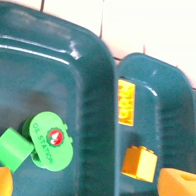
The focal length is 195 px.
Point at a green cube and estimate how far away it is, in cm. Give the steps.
Location: (11, 149)
Edges: (0, 163), (22, 136)
Apparent size = sqrt((22 - 0)^2 + (163 - 136)^2) = 35 px
True size ≈ 3.2 cm
Depth = focal length * true size / apparent size = 195 * 3.2 / 35 = 17.8 cm
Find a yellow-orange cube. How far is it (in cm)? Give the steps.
Location: (139, 162)
Edges: (136, 179), (144, 147)
Apparent size = sqrt((144 - 136)^2 + (179 - 147)^2) = 33 px
True size ≈ 4.6 cm
Depth = focal length * true size / apparent size = 195 * 4.6 / 33 = 27.2 cm
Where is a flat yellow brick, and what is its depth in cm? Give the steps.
Location: (126, 101)
Edges: (127, 80), (127, 125)
Apparent size = 125 - 80 = 45 px
True size ≈ 6.5 cm
Depth = focal length * true size / apparent size = 195 * 6.5 / 45 = 28.2 cm
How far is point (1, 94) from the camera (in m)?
0.22
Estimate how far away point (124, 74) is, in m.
0.30
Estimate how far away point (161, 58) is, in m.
0.39
